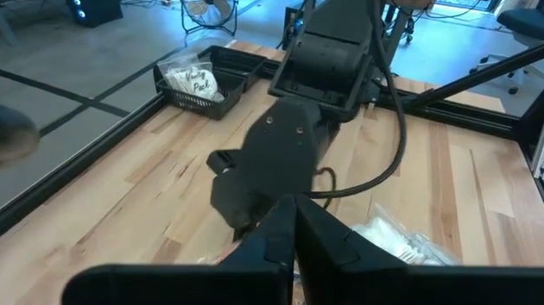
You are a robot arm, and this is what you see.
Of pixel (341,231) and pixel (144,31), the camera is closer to pixel (341,231).
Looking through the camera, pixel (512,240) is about 40 cm away.
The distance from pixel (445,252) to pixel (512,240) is 12 cm.
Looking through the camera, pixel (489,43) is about 333 cm away.
